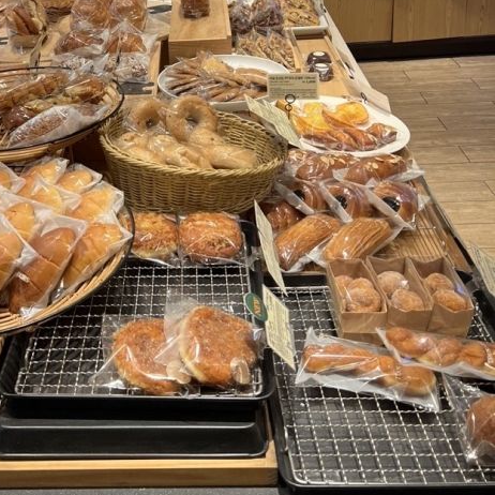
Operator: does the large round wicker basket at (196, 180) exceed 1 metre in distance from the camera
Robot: Yep
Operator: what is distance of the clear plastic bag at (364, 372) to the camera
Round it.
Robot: 1.6 metres from the camera.
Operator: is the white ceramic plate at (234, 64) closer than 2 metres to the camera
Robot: Nope
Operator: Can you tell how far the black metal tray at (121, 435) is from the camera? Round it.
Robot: Depth: 1.5 metres.
